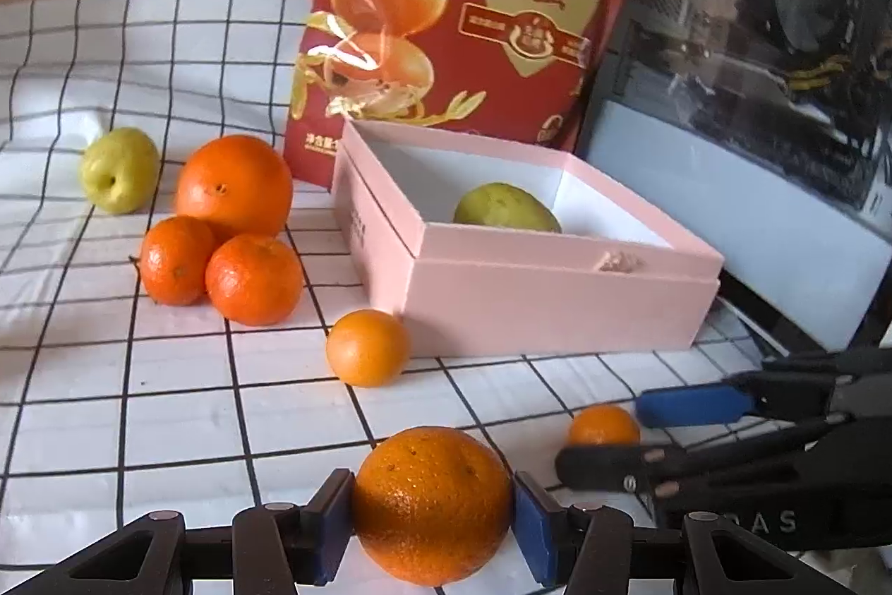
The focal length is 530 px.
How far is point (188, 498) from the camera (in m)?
0.158
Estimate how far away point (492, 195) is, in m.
0.307
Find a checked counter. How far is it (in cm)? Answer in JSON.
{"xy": [73, 425], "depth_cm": 16.7}
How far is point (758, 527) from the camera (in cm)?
11.5
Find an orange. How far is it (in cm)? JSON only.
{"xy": [432, 505], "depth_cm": 12.1}
